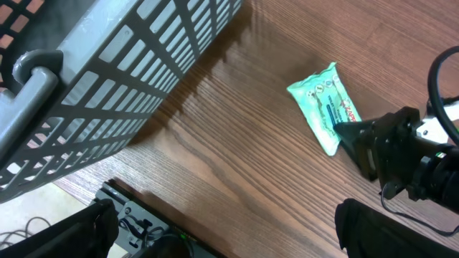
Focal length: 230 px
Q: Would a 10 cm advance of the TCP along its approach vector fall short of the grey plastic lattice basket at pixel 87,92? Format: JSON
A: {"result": false}
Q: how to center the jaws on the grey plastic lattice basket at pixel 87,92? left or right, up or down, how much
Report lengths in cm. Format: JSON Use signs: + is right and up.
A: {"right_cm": -9.3, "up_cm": 2.7}
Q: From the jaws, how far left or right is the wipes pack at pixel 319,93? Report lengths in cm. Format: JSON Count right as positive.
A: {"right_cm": 13.2}
